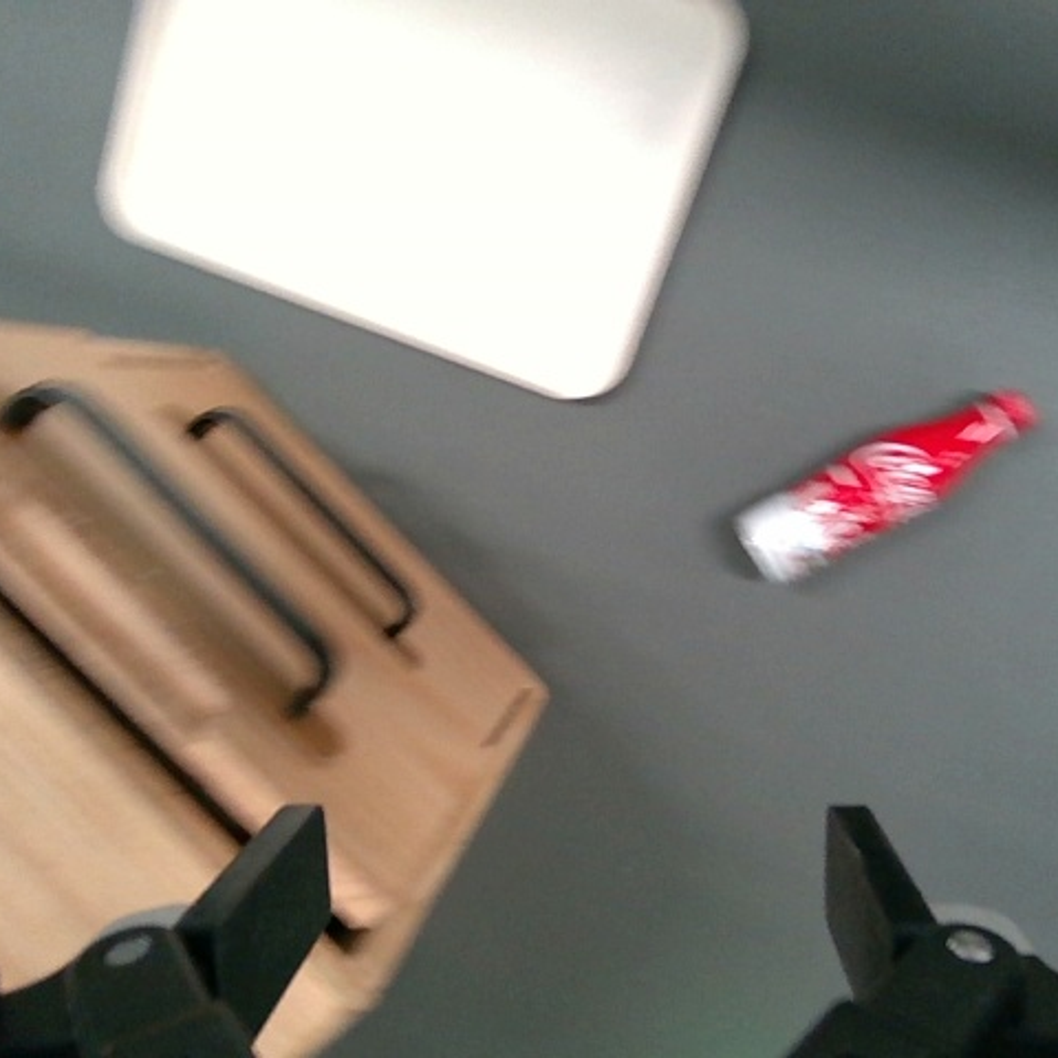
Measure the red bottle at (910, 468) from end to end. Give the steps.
Actual size ~ 20.2 cm
Endpoints: (751, 554), (1031, 405)
Size in pixels = sqrt((1031 - 751)**2 + (554 - 405)**2) = 317 px
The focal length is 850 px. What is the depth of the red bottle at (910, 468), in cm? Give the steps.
Distance = focal length * actual size / size in pixels = 850 * 20.2 / 317 = 54.2 cm
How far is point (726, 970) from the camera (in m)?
0.641
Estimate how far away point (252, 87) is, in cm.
56.6
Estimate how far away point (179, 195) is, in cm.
58.2
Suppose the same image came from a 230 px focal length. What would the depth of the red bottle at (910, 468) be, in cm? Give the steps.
Distance = focal length * actual size / size in pixels = 230 * 20.2 / 317 = 14.7 cm
